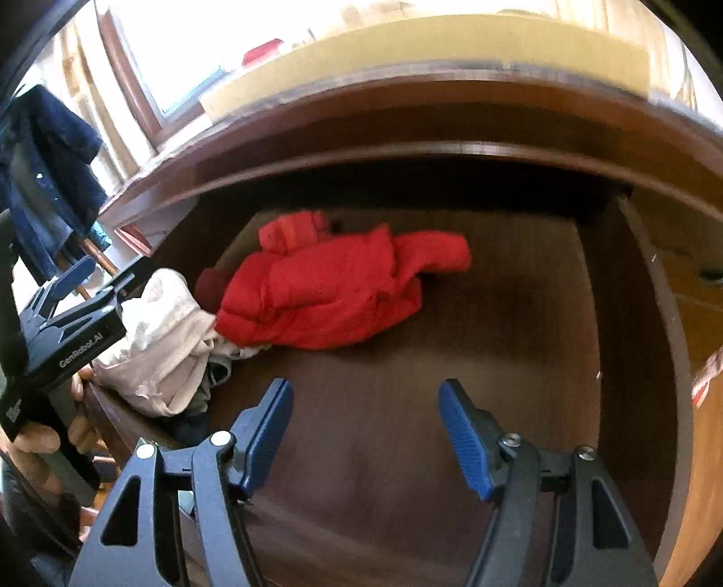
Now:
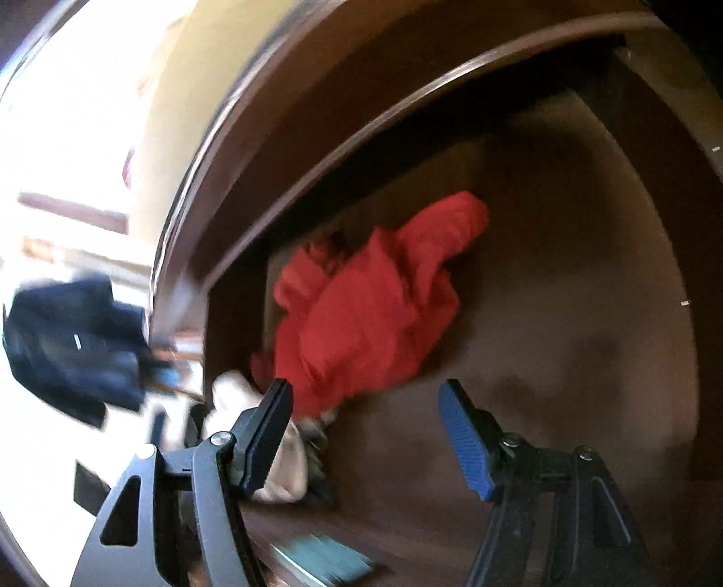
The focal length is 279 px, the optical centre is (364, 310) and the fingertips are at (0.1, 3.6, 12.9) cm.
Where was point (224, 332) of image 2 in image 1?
[190, 236]
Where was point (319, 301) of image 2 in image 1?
[304, 250]
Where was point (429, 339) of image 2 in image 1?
[385, 319]
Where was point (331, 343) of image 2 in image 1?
[303, 281]
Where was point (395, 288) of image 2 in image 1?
[386, 262]
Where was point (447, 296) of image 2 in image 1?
[412, 296]
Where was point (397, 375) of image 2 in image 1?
[339, 337]
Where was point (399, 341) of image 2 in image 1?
[369, 300]
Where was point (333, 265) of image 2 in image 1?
[325, 236]
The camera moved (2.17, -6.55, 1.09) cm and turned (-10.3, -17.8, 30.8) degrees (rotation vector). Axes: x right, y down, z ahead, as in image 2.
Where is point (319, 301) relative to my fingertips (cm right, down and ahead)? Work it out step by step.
In image 1: (304, 250)
Lens distortion: small
With the camera's turn undone = (304, 250) rotated by (10.3, 17.8, -30.8) degrees = (351, 218)
Parallax in y = 218 − 301 = -83 px
Pixels from centre = 218 − 310 = -92 px
Depth = (focal length × move down − pixels from centre × move ahead) / parallax = (279 × (-6.55) − (-92) × 1.09) / (-83) = (-1827.45 − (-100.28)) / (-83) = -1727.17 / (-83) = 20.8 cm
Right of the camera = (x − centre x) × depth / focal length = (319 − 364) × 20.8 / 279 = -3.4 cm
Down from the camera = (y − centre y) × depth / focal length = (301 − 310) × 20.8 / 279 = -0.7 cm
From the fingertips = (right, down, depth) − fingertips = (-3.4, -0.7, 20.8) − (0.1, 3.6, 12.9) = (-3.5, -4.3, 7.9) cm
Would the fingertips close on that exact spot? no
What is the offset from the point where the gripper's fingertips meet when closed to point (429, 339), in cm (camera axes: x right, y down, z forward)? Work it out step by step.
In image 1: (385, 319)
Lens distortion: small
With the camera's turn undone = (385, 319) rotated by (10.3, 17.8, -30.8) degrees = (462, 232)
Parallax in y = 232 − 339 = -107 px
Pixels from centre = 232 − 310 = -78 px
Depth = (focal length × move down − pixels from centre × move ahead) / parallax = (279 × (-6.55) − (-78) × 1.09) / (-107) = (-1827.45 − (-85.02)) / (-107) = -1742.43 / (-107) = 16.3 cm
Right of the camera = (x − centre x) × depth / focal length = (429 − 364) × 16.3 / 279 = 3.8 cm
Down from the camera = (y − centre y) × depth / focal length = (339 − 310) × 16.3 / 279 = 1.7 cm
From the fingertips = (right, down, depth) − fingertips = (3.8, 1.7, 16.3) − (0.1, 3.6, 12.9) = (3.7, -1.9, 3.4) cm
Would the fingertips close on that exact spot? no
